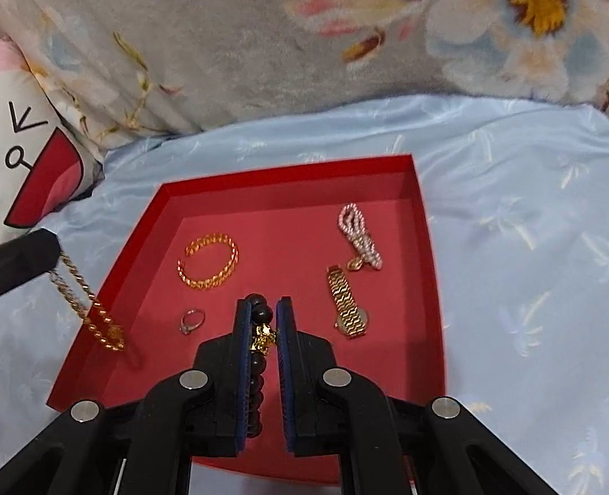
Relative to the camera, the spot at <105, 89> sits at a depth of 43 cm.
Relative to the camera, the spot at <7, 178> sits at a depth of 39 cm.
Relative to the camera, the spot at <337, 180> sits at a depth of 30 cm.
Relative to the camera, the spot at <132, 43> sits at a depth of 35 cm.
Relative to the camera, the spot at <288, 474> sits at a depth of 18 cm.
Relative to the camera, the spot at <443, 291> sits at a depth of 24 cm.
